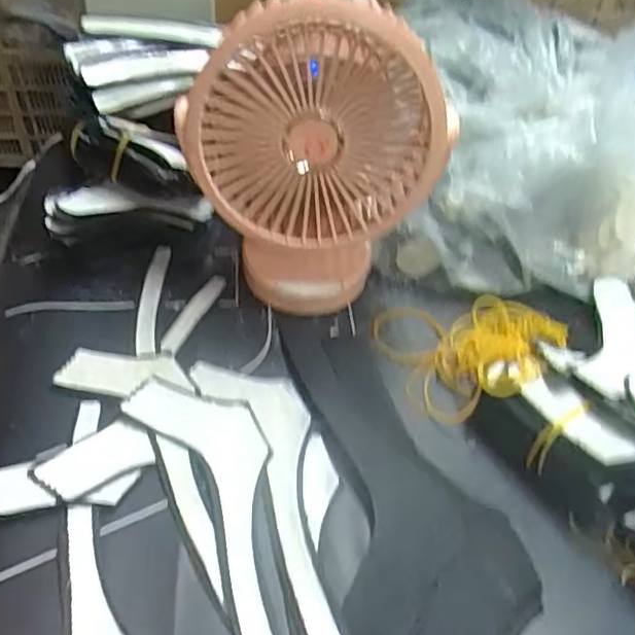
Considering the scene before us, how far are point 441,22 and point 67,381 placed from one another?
349 millimetres

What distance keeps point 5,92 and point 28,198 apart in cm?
91.5

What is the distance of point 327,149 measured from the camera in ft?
1.084

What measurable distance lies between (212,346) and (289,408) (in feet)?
0.210

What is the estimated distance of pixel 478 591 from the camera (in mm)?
271

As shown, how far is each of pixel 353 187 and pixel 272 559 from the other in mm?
189

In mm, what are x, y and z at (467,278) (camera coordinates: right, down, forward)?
(93, -24, 412)

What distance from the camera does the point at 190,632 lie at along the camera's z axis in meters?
0.257

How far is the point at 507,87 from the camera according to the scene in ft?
1.389

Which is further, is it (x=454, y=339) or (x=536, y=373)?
(x=454, y=339)

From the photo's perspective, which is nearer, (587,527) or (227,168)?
(587,527)

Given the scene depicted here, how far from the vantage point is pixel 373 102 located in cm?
32.0

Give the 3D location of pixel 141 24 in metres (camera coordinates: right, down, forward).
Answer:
(-0.110, -0.183, 0.398)

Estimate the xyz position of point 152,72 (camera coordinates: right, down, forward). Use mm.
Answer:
(-101, -150, 390)

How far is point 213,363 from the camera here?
356 millimetres

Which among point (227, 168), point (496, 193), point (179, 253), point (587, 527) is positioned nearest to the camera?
point (587, 527)

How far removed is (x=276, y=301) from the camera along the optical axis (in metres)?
0.391

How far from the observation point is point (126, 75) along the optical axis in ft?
1.264

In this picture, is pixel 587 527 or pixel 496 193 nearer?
pixel 587 527

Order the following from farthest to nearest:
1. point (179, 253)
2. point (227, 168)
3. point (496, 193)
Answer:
point (179, 253), point (496, 193), point (227, 168)

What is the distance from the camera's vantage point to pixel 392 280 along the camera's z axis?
419 millimetres

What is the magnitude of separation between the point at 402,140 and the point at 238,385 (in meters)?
0.152

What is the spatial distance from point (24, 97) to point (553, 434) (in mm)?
1308
